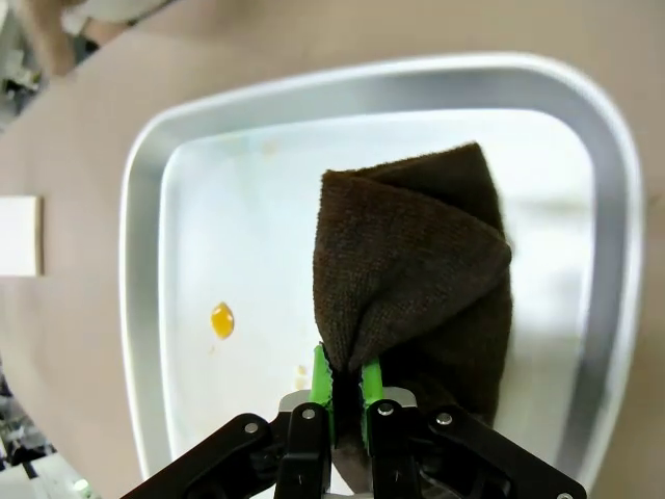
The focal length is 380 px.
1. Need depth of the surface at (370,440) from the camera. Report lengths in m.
0.09
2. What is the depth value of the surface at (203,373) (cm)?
25
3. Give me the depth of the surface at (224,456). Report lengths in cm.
9
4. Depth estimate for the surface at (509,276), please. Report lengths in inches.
6
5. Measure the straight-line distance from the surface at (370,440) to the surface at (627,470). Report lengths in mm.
150
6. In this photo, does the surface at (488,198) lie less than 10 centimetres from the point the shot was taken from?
No
